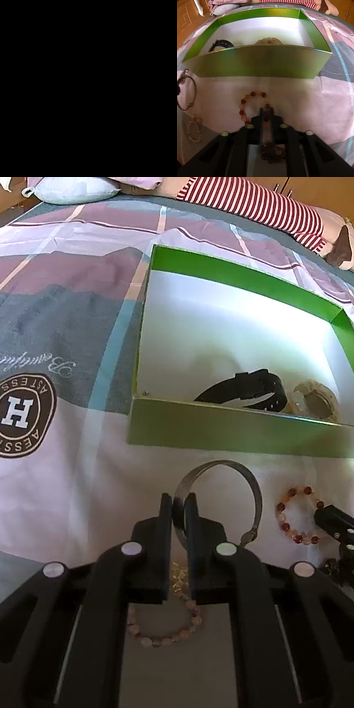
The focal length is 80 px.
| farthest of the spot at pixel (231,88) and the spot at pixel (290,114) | the spot at pixel (231,88) |
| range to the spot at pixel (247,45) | 86 millimeters |
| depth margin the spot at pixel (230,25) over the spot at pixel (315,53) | 132 millimeters |
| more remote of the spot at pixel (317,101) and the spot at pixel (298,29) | the spot at pixel (298,29) |
